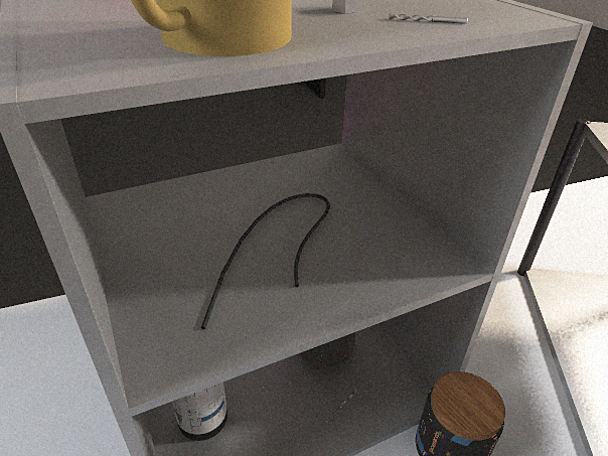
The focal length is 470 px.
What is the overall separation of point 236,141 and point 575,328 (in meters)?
2.25

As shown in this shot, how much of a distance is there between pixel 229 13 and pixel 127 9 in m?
0.14

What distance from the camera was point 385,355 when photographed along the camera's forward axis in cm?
69.2

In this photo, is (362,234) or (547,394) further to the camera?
(547,394)

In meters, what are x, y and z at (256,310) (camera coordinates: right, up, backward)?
(-0.044, -0.076, -0.436)

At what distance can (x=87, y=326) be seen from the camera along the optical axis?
0.29m

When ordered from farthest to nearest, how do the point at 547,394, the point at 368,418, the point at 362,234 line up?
1. the point at 547,394
2. the point at 368,418
3. the point at 362,234

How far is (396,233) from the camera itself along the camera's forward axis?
53.4 centimetres

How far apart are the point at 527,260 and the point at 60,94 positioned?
0.80 meters

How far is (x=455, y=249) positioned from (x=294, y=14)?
29.9 centimetres

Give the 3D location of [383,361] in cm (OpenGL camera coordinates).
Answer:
(11.5, -19.4, -68.4)

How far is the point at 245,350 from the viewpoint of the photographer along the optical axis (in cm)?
39.9

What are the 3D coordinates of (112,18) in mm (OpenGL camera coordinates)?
(-133, 145, -327)

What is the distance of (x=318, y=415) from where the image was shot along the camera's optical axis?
0.61 metres

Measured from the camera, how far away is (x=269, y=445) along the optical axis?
581 mm

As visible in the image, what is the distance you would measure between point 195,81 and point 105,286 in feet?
0.95

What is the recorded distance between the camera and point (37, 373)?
0.67 m

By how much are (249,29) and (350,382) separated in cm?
51.9

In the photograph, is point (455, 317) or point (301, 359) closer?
point (455, 317)

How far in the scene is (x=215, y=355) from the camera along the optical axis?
0.39 metres

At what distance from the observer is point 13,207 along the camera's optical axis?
85.17 inches

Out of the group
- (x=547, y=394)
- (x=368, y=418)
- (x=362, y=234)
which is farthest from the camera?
(x=547, y=394)
